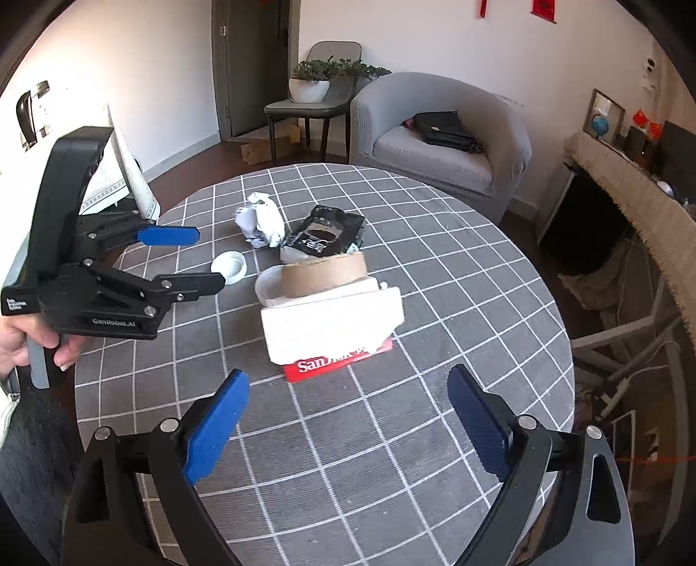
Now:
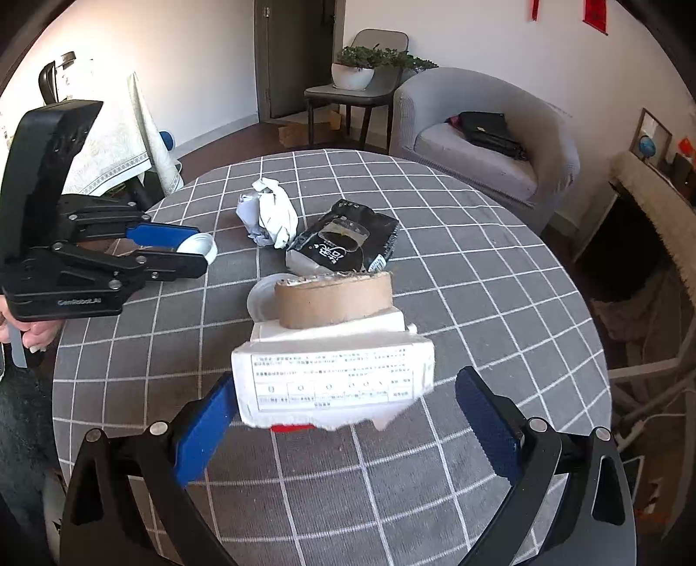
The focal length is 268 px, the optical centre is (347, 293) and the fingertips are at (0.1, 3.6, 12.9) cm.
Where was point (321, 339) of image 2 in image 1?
[320, 301]
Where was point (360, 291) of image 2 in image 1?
[344, 265]
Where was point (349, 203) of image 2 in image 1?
[324, 207]
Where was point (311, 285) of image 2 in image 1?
[309, 263]
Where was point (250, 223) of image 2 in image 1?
[248, 229]
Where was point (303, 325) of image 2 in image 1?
[305, 292]
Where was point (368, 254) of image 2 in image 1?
[344, 243]
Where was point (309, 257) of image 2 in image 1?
[300, 250]
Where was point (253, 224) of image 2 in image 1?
[251, 230]
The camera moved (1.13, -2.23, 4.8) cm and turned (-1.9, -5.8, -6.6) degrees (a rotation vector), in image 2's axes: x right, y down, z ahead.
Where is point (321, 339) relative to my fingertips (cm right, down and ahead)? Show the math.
Same point in image 1: (320, 301)
Lens distortion: small
Corrected for the turn = (320, 301) rotated by (1.9, 5.8, 6.6) degrees = (347, 291)
Parallax in y = 291 - 339 = -48 px
Pixels from centre = 291 - 293 = -2 px
Depth = (focal length · move down - pixels from centre · move ahead) / parallax = (268 · (-2.23) - (-2) · 4.8) / (-48) = (-597.64 - (-9.6)) / (-48) = -588.04 / (-48) = 12.3 cm
Right of the camera = (x - centre x) · depth / focal length = (321 - 347) · 12.3 / 268 = -1.2 cm
Down from the camera = (y - centre y) · depth / focal length = (339 - 293) · 12.3 / 268 = 2.1 cm
Offset = (right, down, depth) - fingertips = (-1.2, 2.1, 12.3) - (0.1, 3.6, 12.9) = (-1.3, -1.5, -0.6) cm
Is that point where the fingertips would close? maybe
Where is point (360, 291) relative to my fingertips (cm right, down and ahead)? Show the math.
Same point in image 1: (344, 265)
Lens distortion: small
Corrected for the turn = (344, 265) rotated by (1.9, 5.8, 6.6) degrees = (375, 257)
Parallax in y = 257 - 291 = -34 px
Pixels from centre = 257 - 293 = -36 px
Depth = (focal length · move down - pixels from centre · move ahead) / parallax = (268 · (-2.23) - (-36) · 4.8) / (-34) = (-597.64 - (-172.8)) / (-34) = -424.84 / (-34) = 12.5 cm
Right of the camera = (x - centre x) · depth / focal length = (360 - 347) · 12.5 / 268 = 0.6 cm
Down from the camera = (y - centre y) · depth / focal length = (291 - 293) · 12.5 / 268 = -0.1 cm
Offset = (right, down, depth) - fingertips = (0.6, -0.1, 12.5) - (0.1, 3.6, 12.9) = (0.5, -3.7, -0.4) cm
Is that point where the fingertips would close? no
